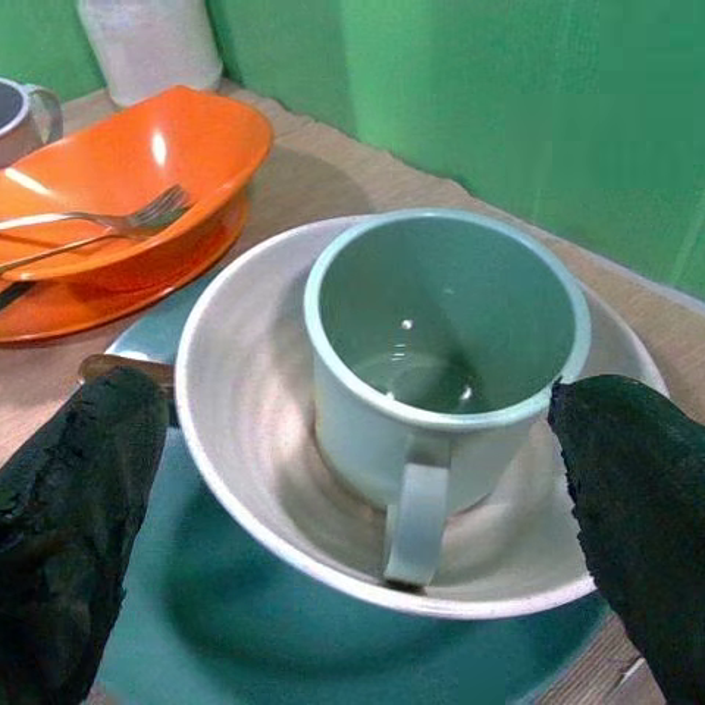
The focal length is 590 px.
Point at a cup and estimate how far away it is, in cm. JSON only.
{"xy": [445, 322], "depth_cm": 22.9}
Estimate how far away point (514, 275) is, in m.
0.197
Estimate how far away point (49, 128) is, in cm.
40.9
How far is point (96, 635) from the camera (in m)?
0.071
